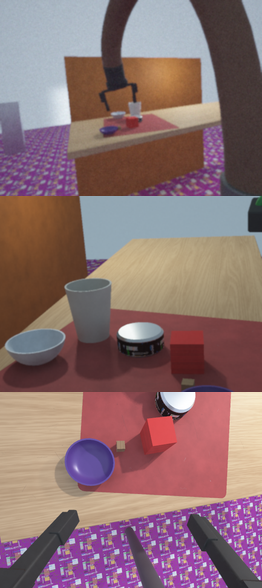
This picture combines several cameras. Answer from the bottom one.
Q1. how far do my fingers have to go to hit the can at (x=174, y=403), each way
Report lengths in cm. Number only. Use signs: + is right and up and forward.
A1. (8.3, 13.2, 20.7)

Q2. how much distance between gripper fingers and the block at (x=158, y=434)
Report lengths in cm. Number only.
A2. 17.1

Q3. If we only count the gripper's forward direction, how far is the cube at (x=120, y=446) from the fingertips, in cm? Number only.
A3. 15.9

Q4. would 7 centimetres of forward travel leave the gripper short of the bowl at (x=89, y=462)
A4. Yes

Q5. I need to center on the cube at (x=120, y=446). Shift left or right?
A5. left

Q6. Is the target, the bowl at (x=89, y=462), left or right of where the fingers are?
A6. left

